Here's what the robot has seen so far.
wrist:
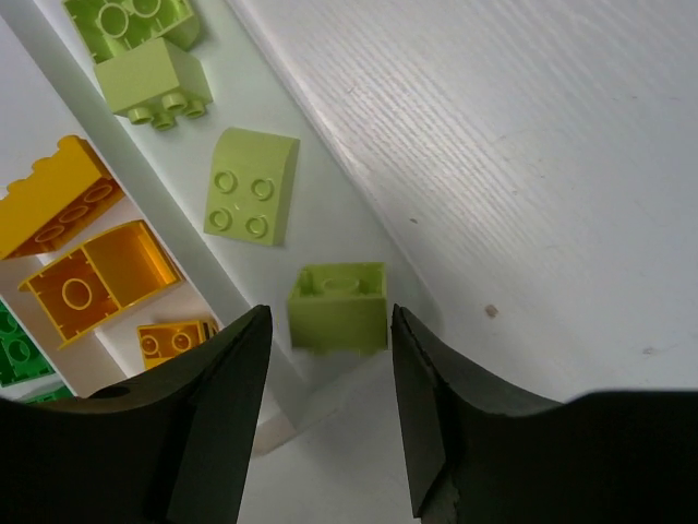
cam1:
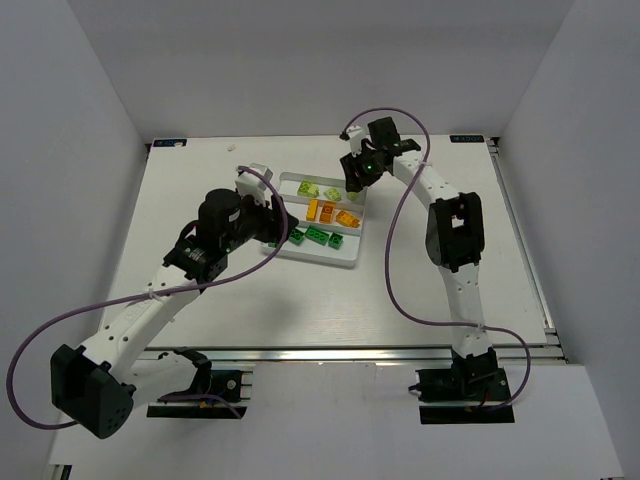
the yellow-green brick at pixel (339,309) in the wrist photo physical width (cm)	3.4
